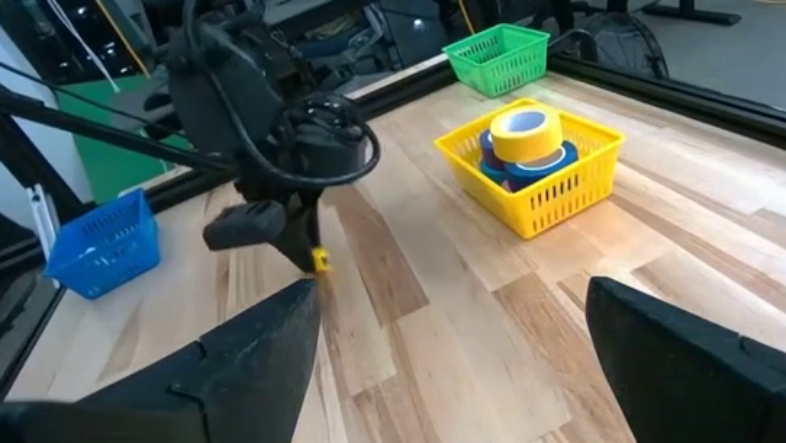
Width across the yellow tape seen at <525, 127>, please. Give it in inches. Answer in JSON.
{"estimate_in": 2.3}
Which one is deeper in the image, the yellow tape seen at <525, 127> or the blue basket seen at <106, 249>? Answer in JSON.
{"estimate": "blue basket"}
